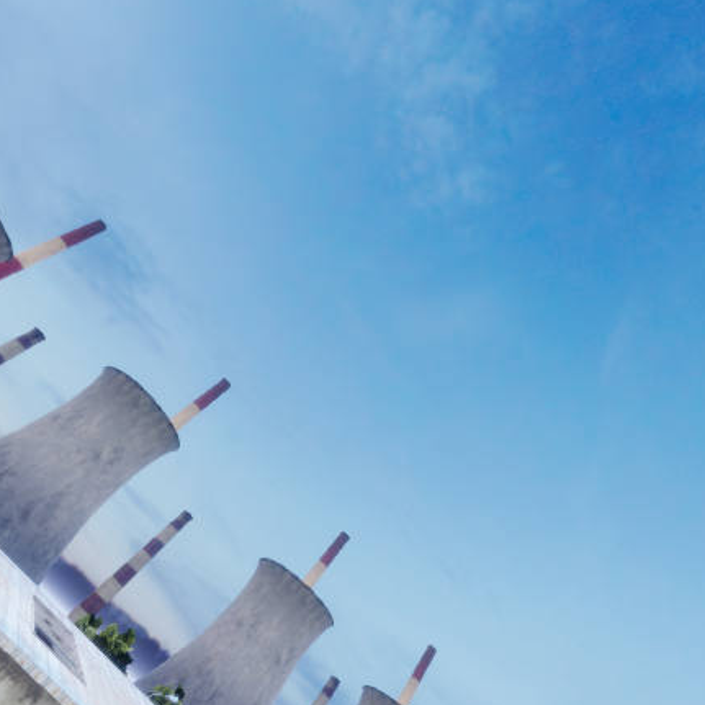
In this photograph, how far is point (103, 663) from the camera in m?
19.6

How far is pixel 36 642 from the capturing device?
14.4 meters

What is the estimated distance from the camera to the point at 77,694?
45.1 feet

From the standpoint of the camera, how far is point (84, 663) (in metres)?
17.0

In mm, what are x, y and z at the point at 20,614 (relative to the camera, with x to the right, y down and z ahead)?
(-8284, 6612, 15211)

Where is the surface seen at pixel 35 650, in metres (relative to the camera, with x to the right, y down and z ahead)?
(-7.10, 6.77, 13.68)

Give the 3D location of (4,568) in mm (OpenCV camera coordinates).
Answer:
(-10353, 6455, 18055)

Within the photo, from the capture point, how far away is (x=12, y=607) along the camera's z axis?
15.0 meters

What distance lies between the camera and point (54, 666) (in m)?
14.0

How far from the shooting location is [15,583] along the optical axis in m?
17.8

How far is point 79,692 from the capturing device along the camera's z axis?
1399 centimetres

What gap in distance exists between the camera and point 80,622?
209 feet
